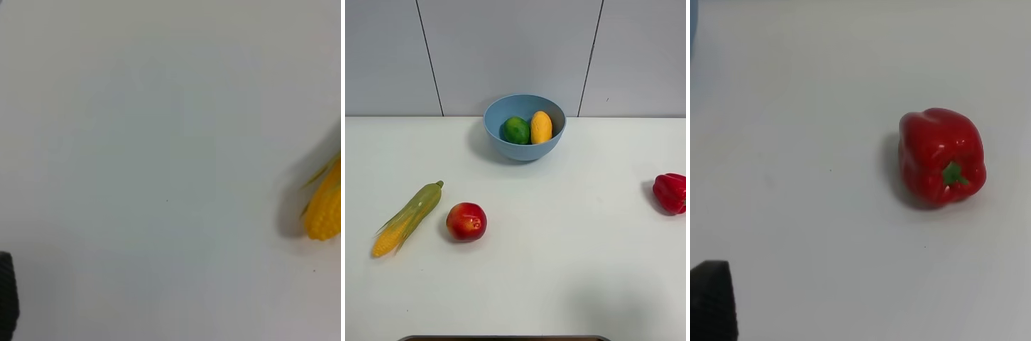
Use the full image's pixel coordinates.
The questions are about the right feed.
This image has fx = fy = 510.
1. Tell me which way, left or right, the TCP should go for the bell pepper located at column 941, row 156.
Right.
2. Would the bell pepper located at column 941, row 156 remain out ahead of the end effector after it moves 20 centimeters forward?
Yes.
